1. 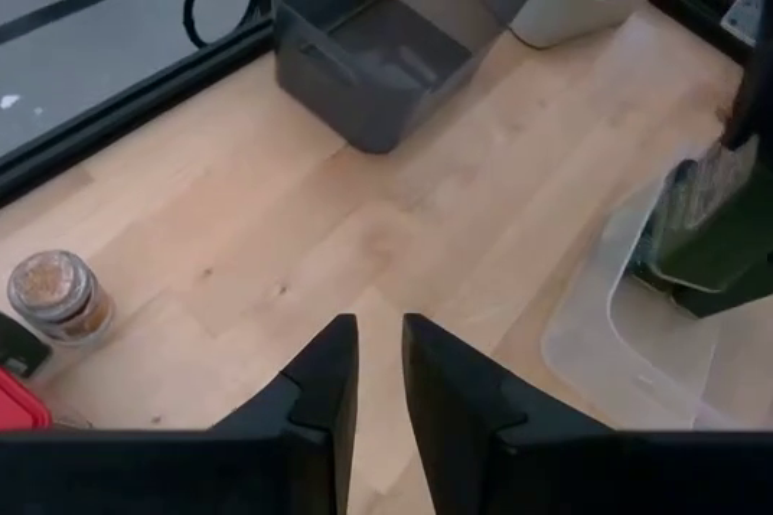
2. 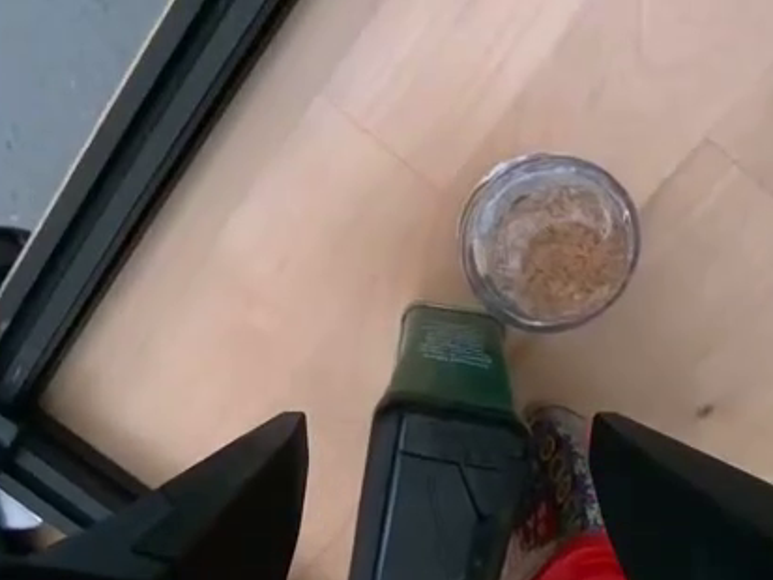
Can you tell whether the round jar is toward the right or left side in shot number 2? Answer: right
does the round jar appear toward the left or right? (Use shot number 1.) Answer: left
